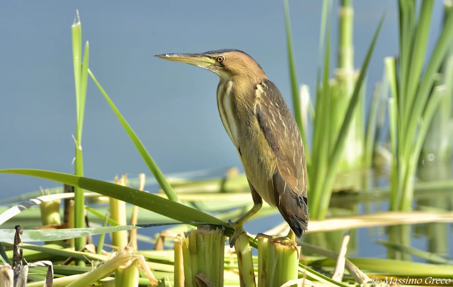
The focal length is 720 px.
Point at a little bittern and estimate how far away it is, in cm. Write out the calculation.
Position in the image: (259, 135)
Opposite edges: (222, 50), (301, 234)
Size in pixels = √((301 - 222)² + (234 - 50)²) = 200 px
Actual size ≈ 25.0 cm
Depth = focal length × actual size / size in pixels = 720 × 25.0 / 200 = 90.0 cm
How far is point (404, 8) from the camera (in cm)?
125.8
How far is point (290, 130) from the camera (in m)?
0.898
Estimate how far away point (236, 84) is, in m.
0.926
